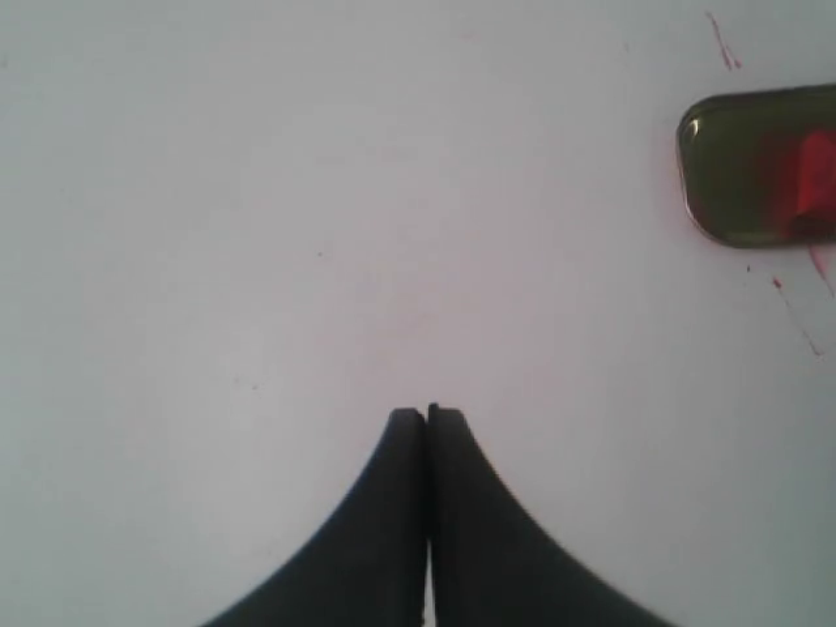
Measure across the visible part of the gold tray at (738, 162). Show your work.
Physical size ≈ 8.5 cm
Opposite edges: (753, 91), (766, 247)
Apparent size = √((766 - 753)² + (247 - 91)²) = 157 px
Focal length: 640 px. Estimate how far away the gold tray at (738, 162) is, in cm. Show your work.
Depth = focal length × physical size / apparent size = 640 × 8.5 / 157 = 34.6 cm
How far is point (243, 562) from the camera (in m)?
0.30
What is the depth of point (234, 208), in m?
0.35
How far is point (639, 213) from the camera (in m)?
0.34
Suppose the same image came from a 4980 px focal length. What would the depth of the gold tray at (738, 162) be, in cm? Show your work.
Depth = focal length × physical size / apparent size = 4980 × 8.5 / 157 = 269.6 cm
